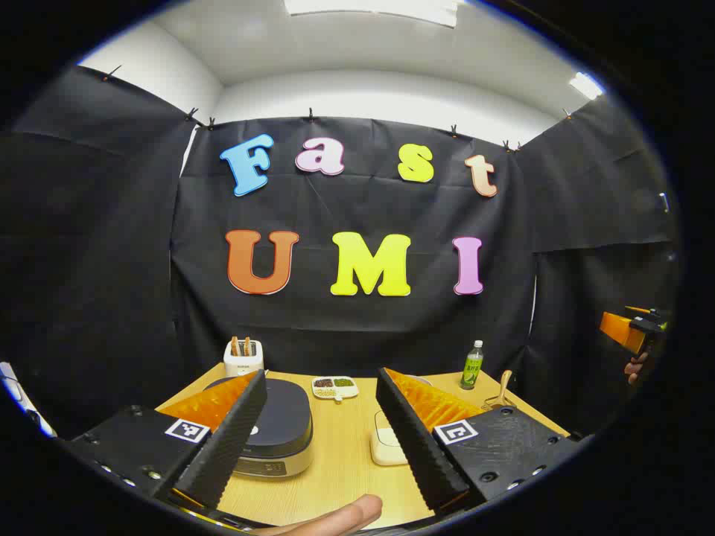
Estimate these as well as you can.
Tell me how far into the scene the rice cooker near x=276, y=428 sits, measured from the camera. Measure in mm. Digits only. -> 306
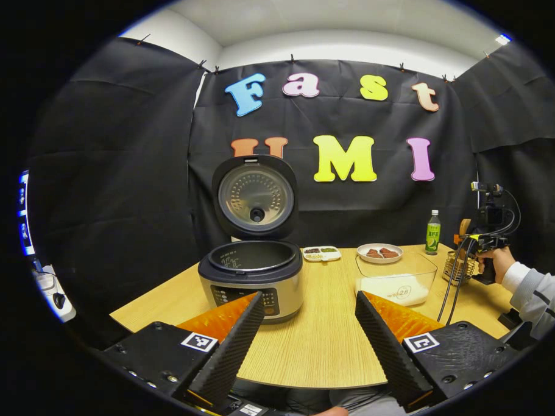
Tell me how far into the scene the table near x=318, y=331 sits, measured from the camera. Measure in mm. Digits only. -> 325
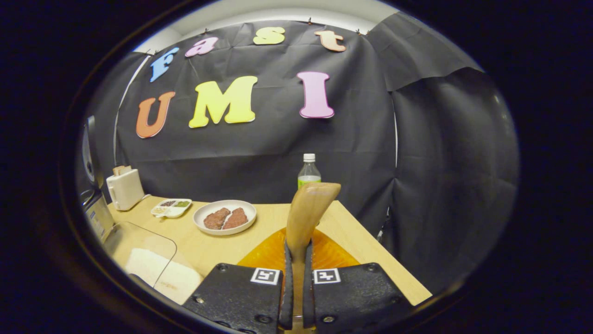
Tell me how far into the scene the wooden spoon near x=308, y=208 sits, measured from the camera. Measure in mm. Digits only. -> 96
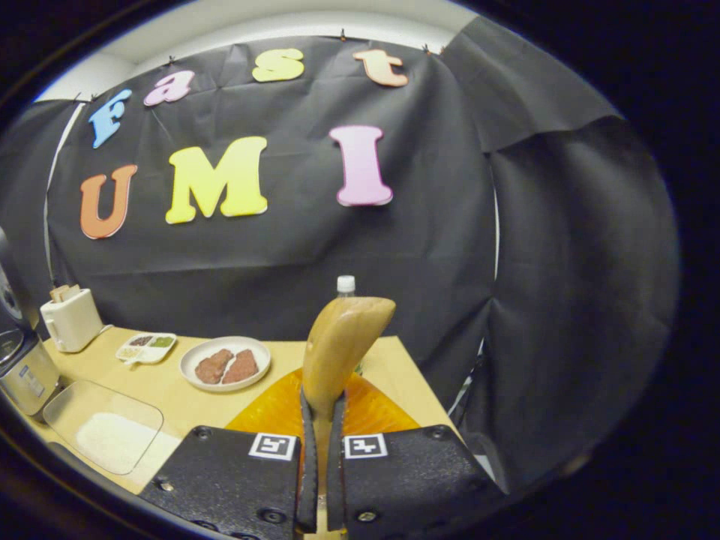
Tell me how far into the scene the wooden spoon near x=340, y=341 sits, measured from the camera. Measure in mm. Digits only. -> 94
